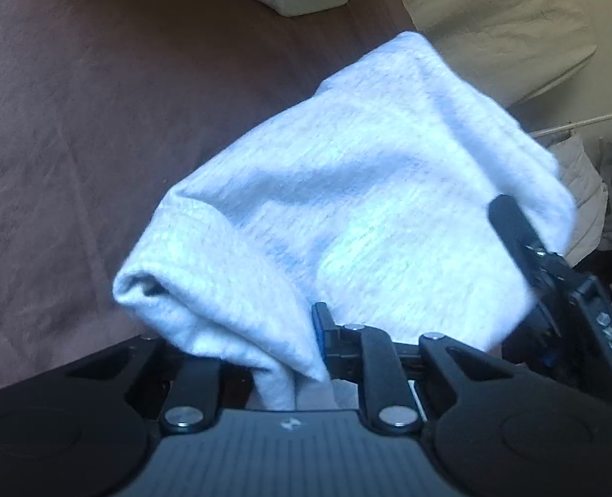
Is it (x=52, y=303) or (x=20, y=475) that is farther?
(x=52, y=303)

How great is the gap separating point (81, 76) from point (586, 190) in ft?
5.36

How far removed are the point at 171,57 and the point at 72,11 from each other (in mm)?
69

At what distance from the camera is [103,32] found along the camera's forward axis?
0.492 ft

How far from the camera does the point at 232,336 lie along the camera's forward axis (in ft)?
0.31

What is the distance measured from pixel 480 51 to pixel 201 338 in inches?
43.30

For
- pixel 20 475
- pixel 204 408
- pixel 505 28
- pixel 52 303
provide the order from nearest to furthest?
pixel 20 475, pixel 204 408, pixel 52 303, pixel 505 28

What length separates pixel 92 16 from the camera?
0.473 feet

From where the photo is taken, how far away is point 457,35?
0.84 metres

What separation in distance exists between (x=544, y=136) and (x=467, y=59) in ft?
1.70

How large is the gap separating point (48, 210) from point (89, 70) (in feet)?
0.25

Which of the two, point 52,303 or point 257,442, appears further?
point 52,303

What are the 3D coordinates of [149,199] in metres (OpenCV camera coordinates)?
(-0.074, -0.024, 0.164)

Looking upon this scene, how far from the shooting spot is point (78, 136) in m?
0.14

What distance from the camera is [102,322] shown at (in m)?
0.14

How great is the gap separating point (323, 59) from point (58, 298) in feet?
1.05

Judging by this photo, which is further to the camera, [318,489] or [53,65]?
[53,65]

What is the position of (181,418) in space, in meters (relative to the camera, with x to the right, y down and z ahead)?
(-0.023, 0.033, 0.062)

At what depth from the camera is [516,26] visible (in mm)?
785

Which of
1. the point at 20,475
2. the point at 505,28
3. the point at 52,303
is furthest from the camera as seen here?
the point at 505,28

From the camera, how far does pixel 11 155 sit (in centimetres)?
10.9

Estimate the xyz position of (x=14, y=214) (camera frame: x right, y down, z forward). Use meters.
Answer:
(-0.113, -0.013, 0.109)

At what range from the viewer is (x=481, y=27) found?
31.88 inches
